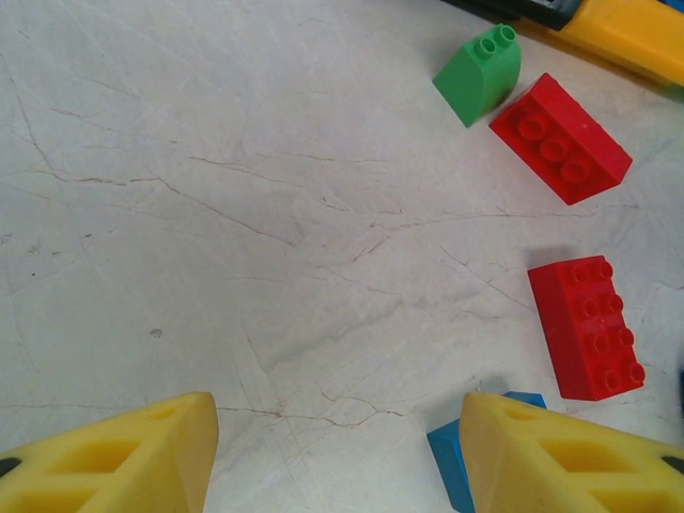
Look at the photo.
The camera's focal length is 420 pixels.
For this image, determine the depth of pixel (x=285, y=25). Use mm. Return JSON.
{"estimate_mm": 202}
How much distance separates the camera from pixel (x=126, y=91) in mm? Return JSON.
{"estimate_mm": 170}
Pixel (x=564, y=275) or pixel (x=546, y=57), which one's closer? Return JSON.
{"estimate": "pixel (x=564, y=275)"}
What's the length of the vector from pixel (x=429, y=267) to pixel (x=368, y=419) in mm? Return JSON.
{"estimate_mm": 72}
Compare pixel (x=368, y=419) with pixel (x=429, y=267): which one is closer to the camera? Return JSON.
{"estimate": "pixel (x=368, y=419)"}
